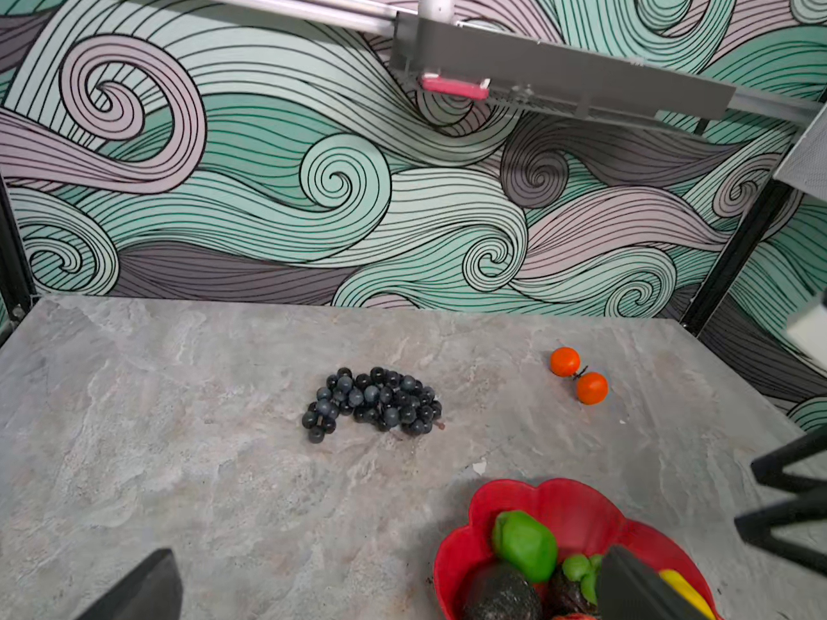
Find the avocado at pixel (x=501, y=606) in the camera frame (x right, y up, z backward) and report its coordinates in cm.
(8.4, -20.0, -32.0)
